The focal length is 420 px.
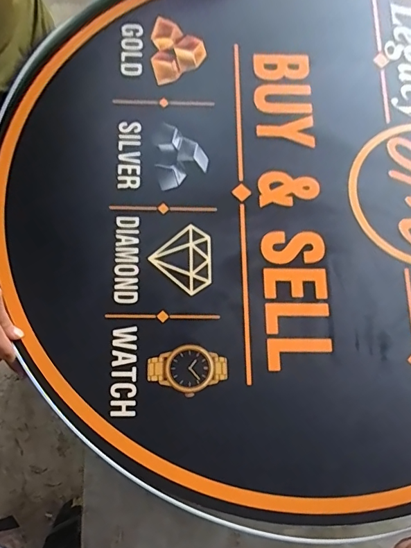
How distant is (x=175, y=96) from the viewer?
0.753 meters

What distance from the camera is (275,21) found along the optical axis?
2.723ft

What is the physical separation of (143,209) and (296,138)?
25.6 cm

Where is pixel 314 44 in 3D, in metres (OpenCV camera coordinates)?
(0.163, -0.315, 0.814)

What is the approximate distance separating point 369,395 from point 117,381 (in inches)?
12.69

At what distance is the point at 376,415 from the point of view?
1.665 feet

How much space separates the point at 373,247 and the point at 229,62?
1.225ft

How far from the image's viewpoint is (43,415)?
1300 millimetres

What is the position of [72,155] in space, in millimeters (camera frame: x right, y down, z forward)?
(-195, -145, 680)

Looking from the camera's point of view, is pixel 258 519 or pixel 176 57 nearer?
pixel 258 519

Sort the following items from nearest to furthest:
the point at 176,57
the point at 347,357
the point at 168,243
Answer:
the point at 347,357
the point at 168,243
the point at 176,57

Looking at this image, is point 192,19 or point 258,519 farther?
point 192,19

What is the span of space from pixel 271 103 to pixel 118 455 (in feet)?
1.884

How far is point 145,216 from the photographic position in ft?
2.102

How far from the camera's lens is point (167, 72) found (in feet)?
2.531

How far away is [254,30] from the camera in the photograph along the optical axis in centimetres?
82.4

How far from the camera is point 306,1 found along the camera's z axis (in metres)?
0.859

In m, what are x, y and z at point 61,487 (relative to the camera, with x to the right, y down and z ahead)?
(-0.475, 0.698, 1.183)

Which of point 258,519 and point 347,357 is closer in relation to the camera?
point 258,519

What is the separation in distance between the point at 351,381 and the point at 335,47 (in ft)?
1.765

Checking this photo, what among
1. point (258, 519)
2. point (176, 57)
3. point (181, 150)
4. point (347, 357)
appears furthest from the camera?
point (176, 57)

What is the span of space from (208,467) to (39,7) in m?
0.717

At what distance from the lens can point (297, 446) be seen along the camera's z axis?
0.479 metres
